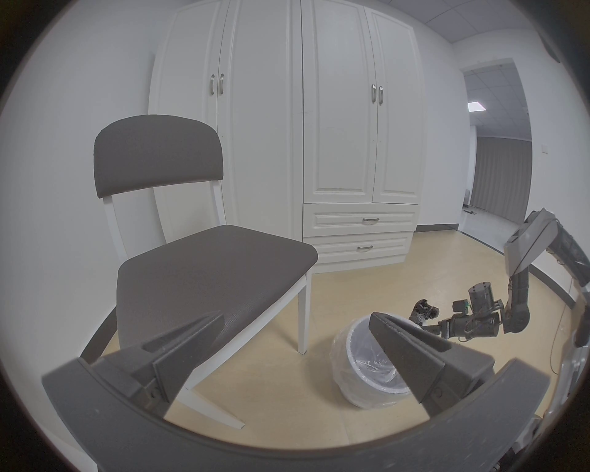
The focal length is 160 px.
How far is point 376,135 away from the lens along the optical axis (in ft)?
2.287

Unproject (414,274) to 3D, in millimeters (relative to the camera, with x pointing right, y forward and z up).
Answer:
(819, 916, -259)

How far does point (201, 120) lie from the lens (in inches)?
22.51

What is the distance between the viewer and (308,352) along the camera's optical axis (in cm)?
51.7

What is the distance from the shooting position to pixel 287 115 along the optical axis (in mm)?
622

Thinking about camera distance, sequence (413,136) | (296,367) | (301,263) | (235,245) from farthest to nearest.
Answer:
(413,136), (296,367), (235,245), (301,263)

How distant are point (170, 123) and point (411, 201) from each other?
4.045ft

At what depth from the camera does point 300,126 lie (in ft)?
2.132

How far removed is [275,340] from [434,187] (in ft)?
7.138

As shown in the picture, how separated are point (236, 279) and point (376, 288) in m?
0.844

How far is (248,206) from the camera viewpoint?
76.9cm

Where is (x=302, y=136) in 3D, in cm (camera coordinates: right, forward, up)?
(3.7, 67.0, 47.0)

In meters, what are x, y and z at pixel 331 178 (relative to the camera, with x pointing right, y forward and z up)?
(0.184, 0.766, 0.297)

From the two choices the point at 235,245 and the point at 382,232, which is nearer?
the point at 235,245

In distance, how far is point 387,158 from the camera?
752mm

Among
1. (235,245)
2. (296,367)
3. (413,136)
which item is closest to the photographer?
(235,245)

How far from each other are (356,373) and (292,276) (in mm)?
252

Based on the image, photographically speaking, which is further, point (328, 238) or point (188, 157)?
point (328, 238)

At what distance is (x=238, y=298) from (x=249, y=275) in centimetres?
5.5

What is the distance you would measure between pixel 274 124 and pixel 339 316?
0.930 m

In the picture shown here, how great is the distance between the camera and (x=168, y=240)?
0.772 metres

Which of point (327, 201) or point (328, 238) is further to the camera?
point (328, 238)

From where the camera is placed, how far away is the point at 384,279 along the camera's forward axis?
2.967 feet
